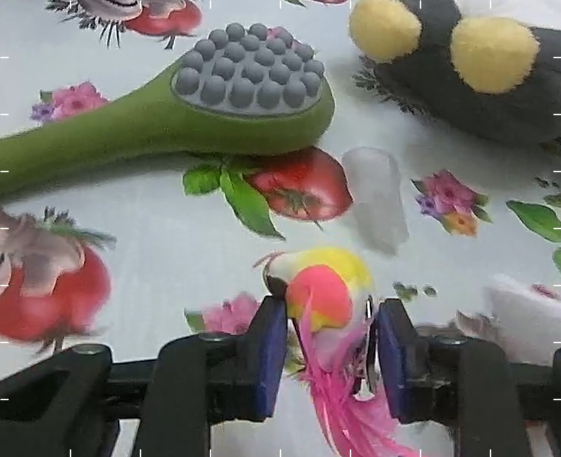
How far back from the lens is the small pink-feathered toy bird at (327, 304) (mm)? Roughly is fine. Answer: 149 millimetres
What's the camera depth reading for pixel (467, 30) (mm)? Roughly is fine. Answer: 326 millimetres
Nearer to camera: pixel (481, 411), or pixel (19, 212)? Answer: pixel (481, 411)
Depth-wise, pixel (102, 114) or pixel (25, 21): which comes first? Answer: pixel (102, 114)
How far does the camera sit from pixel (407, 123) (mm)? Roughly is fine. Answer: 424 millimetres
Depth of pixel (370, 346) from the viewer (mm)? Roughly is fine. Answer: 148 millimetres
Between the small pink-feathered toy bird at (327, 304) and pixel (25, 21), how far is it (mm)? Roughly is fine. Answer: 354 millimetres
